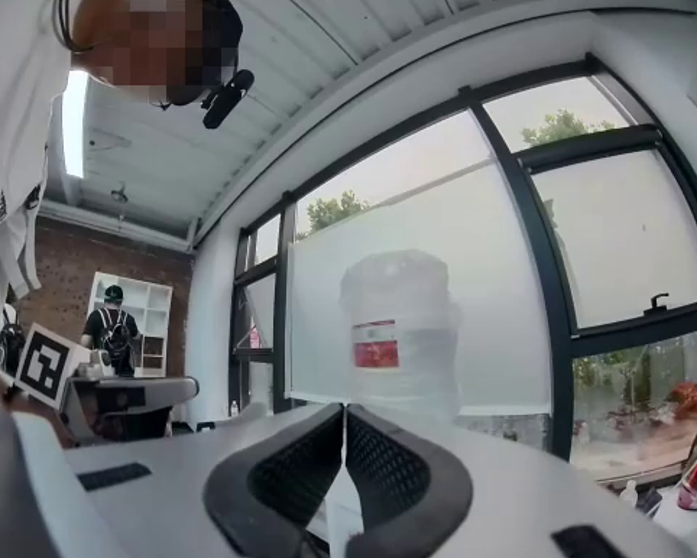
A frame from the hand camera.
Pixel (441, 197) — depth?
1.102 m from the camera.

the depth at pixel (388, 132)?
I'd estimate 1.414 m.

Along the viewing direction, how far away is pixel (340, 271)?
Estimated at 1.446 m.

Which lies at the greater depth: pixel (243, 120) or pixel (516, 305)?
The farther one is pixel (243, 120).

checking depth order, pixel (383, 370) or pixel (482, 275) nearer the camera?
Pretty sure it's pixel (383, 370).

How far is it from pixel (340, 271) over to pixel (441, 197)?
My estimate is 0.760 m.

